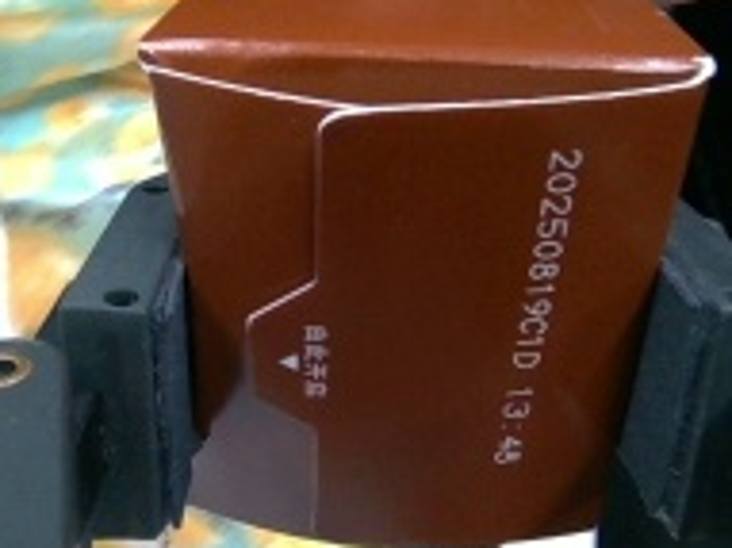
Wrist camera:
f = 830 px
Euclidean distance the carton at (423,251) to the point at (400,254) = 0.002m.
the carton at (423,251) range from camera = 0.079m.
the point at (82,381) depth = 0.078m.
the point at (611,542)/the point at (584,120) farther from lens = The point at (611,542).
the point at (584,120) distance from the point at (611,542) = 0.175m.
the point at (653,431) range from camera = 0.088m.
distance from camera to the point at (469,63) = 0.070m.
